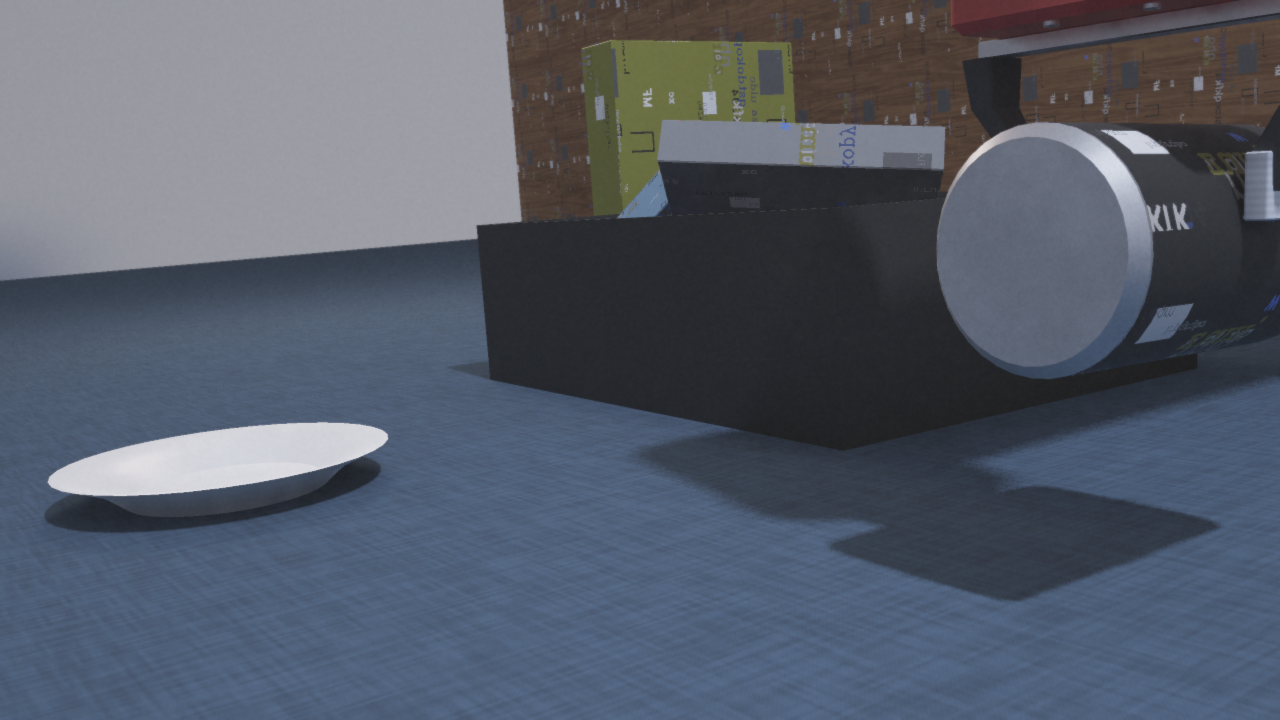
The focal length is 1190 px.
Distance from the box @ 796,165 to the plate @ 220,468? Answer in m.
Answer:
0.385
Tell me: the can @ 1107,246 or the box @ 796,165, which is nearer the camera?
Answer:
can
Range to the plate @ 220,468? Answer in m.
Answer:
0.638
Point 667,80 or point 161,342, which one's closer?
Answer:
point 667,80
Let me check the distance from point 826,325 to the can @ 1107,246. Answer in m.
Answer:
0.271
